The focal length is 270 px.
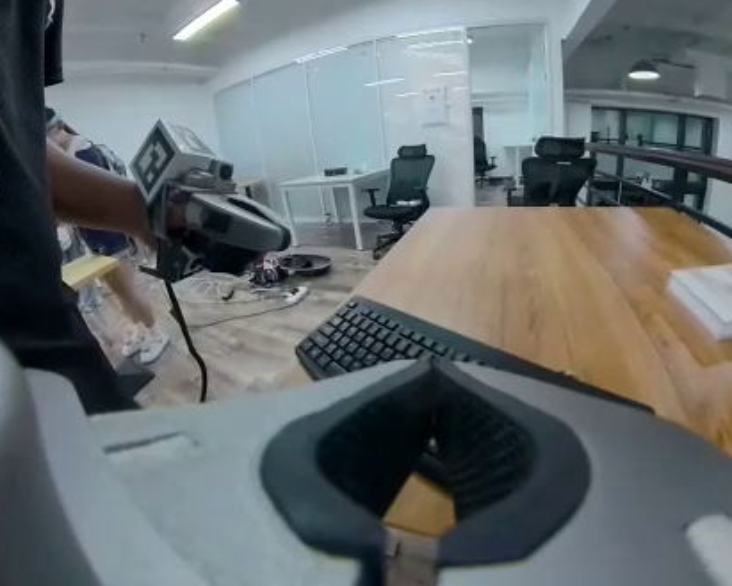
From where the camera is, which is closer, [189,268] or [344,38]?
[189,268]

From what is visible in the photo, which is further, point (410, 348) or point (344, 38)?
point (344, 38)

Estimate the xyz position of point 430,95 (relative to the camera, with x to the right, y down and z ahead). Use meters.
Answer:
(0.664, -2.327, 2.582)

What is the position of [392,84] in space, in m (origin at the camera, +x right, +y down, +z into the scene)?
(0.208, -2.536, 2.705)

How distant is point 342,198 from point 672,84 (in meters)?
6.869

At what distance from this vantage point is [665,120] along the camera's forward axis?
277.5 cm

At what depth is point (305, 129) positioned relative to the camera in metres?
3.549

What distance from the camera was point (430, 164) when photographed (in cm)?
248.0

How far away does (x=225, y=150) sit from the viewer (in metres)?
4.474

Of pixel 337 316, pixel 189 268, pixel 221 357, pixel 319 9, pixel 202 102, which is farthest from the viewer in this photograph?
pixel 202 102

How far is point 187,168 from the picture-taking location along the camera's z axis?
0.263 m

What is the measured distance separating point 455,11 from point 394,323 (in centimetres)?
360.3

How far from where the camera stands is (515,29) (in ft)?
5.979

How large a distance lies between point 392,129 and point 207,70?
151.47 inches

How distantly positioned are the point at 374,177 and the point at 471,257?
8.153 feet

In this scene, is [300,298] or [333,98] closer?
[300,298]

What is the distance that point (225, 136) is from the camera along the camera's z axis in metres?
4.340

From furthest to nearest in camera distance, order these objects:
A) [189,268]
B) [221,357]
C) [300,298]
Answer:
[300,298]
[221,357]
[189,268]

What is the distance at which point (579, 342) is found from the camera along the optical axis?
319mm

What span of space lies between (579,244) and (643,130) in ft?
22.585

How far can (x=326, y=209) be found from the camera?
3.996 meters

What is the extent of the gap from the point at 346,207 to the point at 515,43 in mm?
3377

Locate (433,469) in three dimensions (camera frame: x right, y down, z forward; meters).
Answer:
(0.056, 0.175, 0.247)
